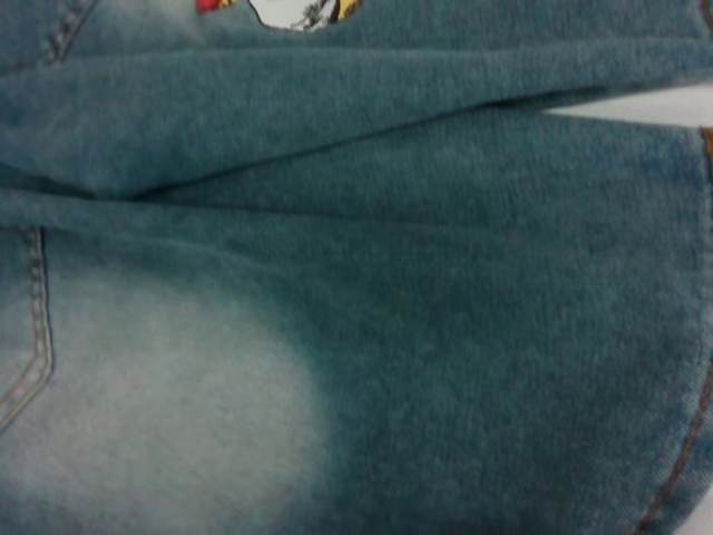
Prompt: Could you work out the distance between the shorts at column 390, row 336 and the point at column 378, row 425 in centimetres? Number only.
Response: 2.9

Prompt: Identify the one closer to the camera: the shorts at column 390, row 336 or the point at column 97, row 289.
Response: shorts at column 390, row 336

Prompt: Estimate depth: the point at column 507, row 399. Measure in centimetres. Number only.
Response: 20.4

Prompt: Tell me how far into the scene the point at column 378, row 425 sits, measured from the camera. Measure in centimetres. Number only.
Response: 21.7

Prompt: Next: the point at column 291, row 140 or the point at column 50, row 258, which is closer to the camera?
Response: point at column 291, row 140

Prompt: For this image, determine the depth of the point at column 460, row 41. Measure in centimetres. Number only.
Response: 23.5

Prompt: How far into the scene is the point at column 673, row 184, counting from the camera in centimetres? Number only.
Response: 20.1

